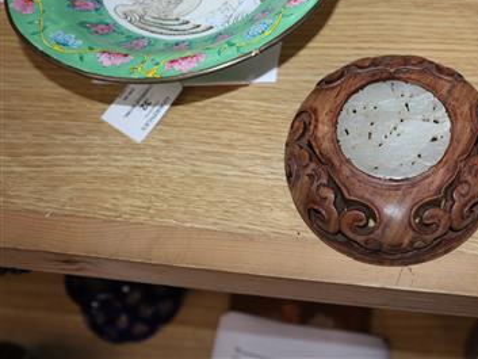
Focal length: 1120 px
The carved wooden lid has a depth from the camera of 56.7 centimeters.
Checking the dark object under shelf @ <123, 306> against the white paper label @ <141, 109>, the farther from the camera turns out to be the dark object under shelf.
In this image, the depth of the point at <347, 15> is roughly 68.3 centimeters.
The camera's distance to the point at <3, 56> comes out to 68.0 centimeters.
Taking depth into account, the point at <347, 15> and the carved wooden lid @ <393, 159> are 14.4 centimeters apart.
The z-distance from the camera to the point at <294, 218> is 61.1 centimeters.
